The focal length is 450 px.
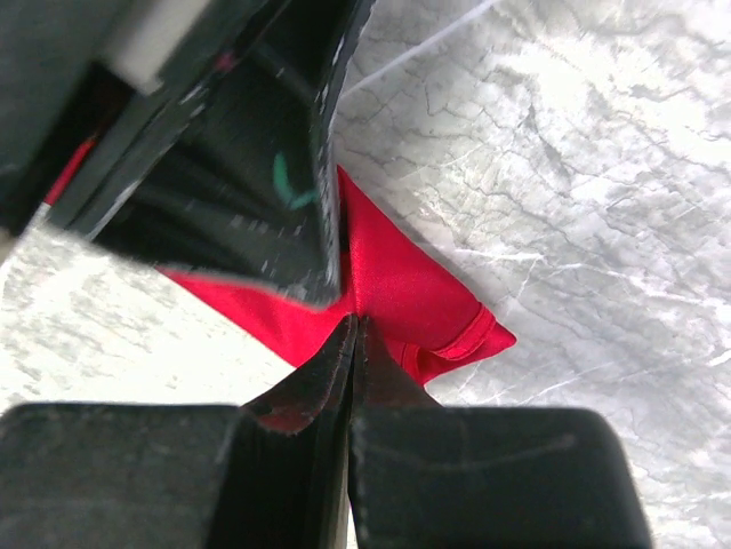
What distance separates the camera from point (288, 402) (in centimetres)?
7.9

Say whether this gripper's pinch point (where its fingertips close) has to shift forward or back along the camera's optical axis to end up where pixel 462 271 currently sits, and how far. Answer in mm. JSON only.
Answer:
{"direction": "forward", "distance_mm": 23}

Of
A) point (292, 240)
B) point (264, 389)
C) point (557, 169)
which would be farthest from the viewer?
point (264, 389)

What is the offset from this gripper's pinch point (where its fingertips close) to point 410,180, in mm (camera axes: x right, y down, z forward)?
(18, -51, 11)

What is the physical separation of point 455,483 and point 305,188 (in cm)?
9.3

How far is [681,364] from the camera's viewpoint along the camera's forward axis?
17.6 centimetres

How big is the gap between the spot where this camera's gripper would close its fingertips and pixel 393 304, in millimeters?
14

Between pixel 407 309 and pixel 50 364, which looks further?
pixel 50 364

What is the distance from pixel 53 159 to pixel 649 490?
0.25 m

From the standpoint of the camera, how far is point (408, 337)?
160mm

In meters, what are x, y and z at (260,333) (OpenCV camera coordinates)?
(-0.049, 0.027, 0.195)

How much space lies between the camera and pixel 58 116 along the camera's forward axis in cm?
6.8

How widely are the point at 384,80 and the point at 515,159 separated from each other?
51 mm

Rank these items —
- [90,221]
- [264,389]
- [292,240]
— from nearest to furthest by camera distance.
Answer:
[90,221] < [292,240] < [264,389]

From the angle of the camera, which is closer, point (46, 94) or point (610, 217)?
point (46, 94)

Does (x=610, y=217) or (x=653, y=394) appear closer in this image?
(x=610, y=217)

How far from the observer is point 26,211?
0.08 metres

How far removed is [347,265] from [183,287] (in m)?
0.08

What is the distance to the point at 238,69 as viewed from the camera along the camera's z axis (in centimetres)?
8.8

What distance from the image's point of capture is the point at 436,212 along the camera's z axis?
164mm

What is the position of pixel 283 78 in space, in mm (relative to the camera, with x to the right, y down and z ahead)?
(-17, -36, 83)

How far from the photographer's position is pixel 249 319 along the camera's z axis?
193 millimetres

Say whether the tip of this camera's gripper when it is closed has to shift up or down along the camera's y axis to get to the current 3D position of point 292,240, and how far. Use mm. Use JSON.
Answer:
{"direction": "up", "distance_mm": 27}

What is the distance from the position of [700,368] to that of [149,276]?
231mm

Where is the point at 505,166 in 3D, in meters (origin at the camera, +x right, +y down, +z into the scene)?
(0.045, -0.036, 0.154)

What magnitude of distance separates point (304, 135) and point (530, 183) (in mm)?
88

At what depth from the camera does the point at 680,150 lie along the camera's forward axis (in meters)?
0.14
